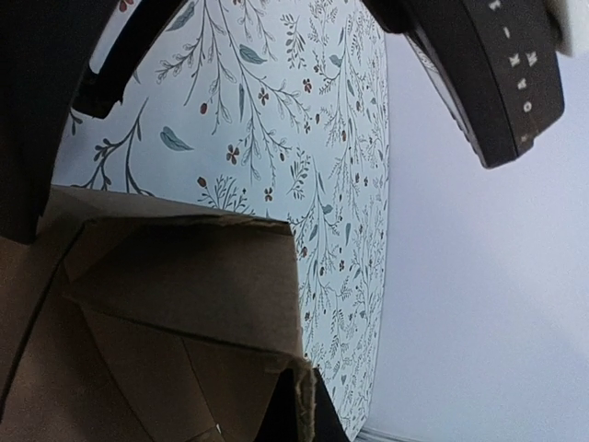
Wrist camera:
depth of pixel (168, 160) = 17.7 centimeters
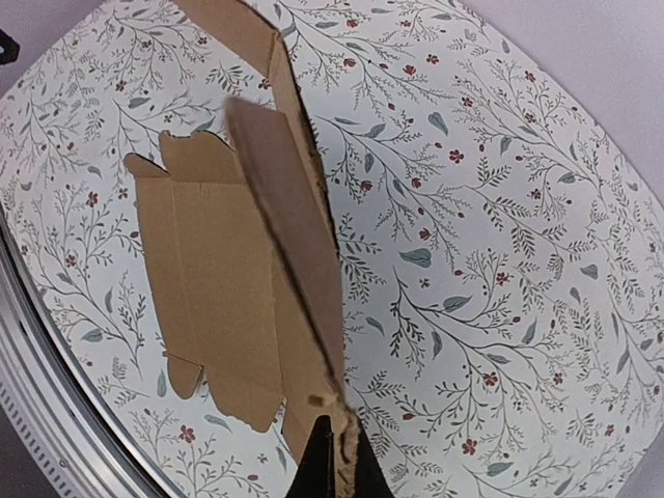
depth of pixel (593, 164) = 37.8 centimeters
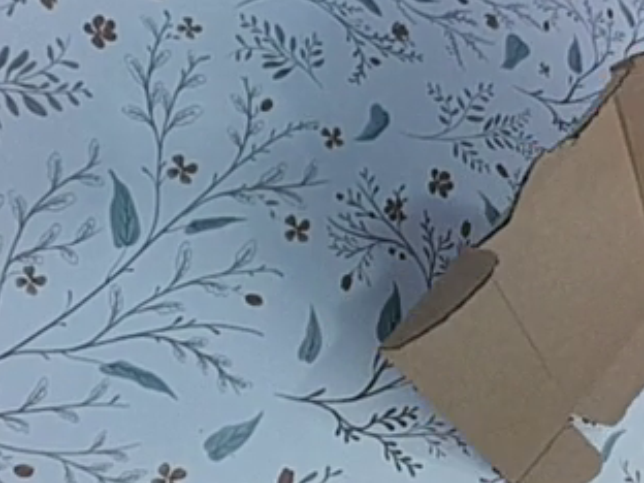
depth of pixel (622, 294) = 33.6 centimeters
